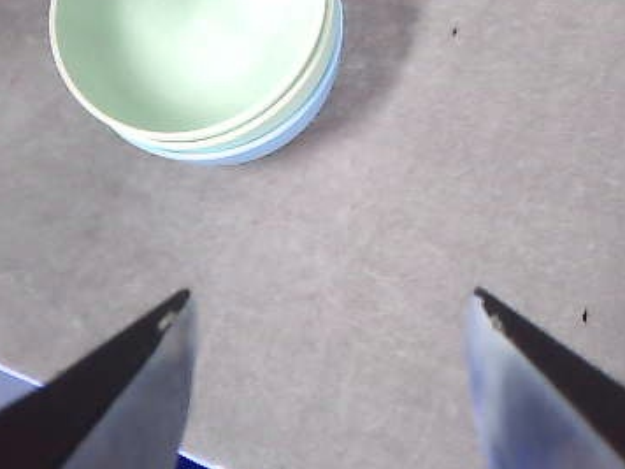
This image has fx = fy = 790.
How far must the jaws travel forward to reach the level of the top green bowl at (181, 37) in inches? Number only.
12.2

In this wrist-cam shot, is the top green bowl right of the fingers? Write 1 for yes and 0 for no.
0

